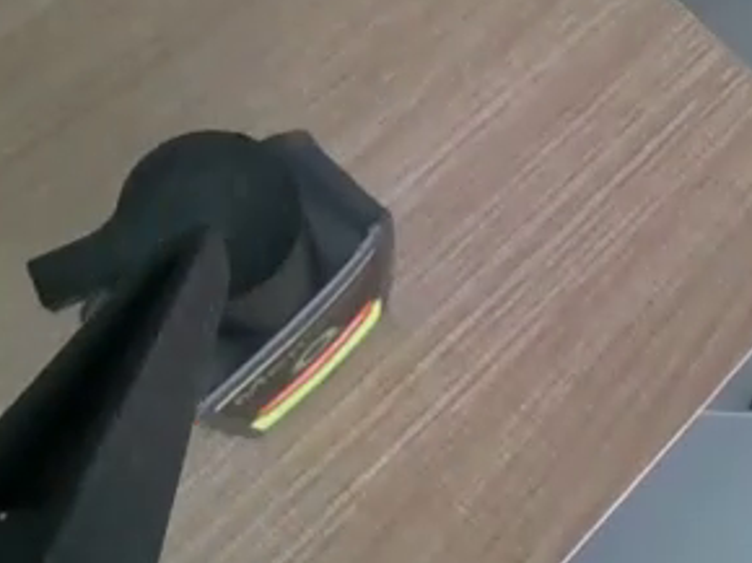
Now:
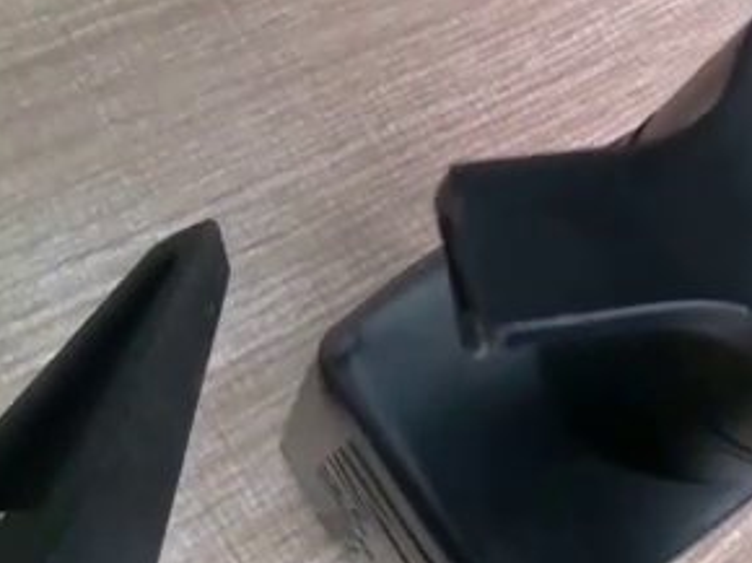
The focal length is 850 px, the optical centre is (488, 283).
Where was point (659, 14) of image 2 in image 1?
[394, 27]
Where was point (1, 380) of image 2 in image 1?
[15, 369]
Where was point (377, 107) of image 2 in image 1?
hidden
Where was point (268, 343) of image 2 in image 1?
hidden
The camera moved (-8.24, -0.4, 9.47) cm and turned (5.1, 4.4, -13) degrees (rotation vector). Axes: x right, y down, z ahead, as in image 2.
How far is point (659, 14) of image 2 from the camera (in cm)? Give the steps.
In image 1: (394, 27)
Lens distortion: small
Without the rotation = (394, 27) rotated by (-5.1, -4.4, 13) degrees = (382, 84)
Disparity in x = 382 - 659 = -277 px
Pixels from centre = 382 - 488 = -106 px
Depth = (focal length * move right - pixels from centre * move ahead) / disparity = (850 * (-8.24) - (-106) * 9.47) / (-277) = (-7004 - (-1003.82)) / (-277) = -6000.18 / (-277) = 21.7 cm
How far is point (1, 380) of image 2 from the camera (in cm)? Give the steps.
In image 1: (15, 369)
Lens distortion: small
Without the rotation = (15, 369) rotated by (-5.1, -4.4, 13) degrees = (-95, 329)
Disparity in x = -95 - 1 = -96 px
Pixels from centre = -95 - 488 = -583 px
Depth = (focal length * move right - pixels from centre * move ahead) / disparity = (850 * (-8.24) - (-583) * 9.47) / (-96) = (-7004 - (-5521.01)) / (-96) = -1482.99 / (-96) = 15.4 cm
